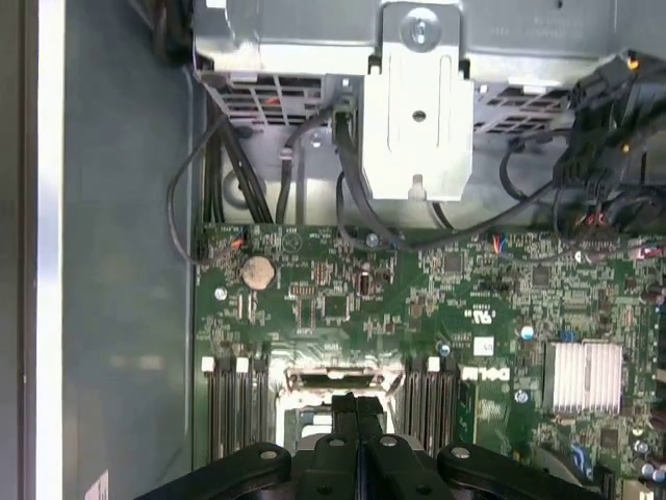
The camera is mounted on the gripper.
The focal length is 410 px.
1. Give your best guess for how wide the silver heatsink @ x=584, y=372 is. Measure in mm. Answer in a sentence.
The real width of the silver heatsink @ x=584, y=372 is roughly 47 mm.
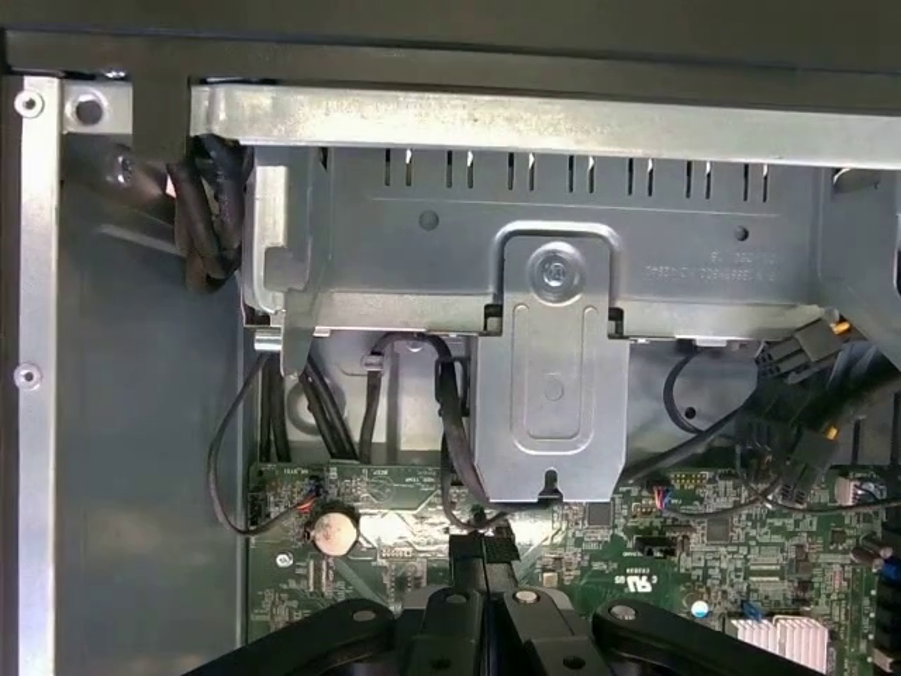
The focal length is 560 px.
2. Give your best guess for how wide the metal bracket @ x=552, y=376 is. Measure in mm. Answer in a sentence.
The real width of the metal bracket @ x=552, y=376 is roughly 49 mm.
